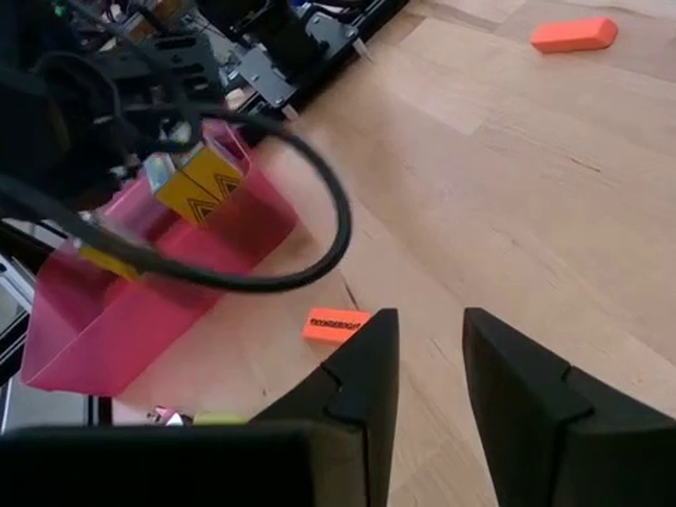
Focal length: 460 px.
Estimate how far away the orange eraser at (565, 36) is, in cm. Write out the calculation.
Actual size: about 6.1 cm
Edges: (531, 40), (618, 31)
Size in pixels = sqrt((618 - 531)^2 + (40 - 31)^2) = 87 px
Depth = focal length * actual size / size in pixels = 460 * 6.1 / 87 = 32.3 cm
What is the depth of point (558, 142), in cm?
29.9
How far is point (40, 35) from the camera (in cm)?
20.4
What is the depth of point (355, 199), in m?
0.379
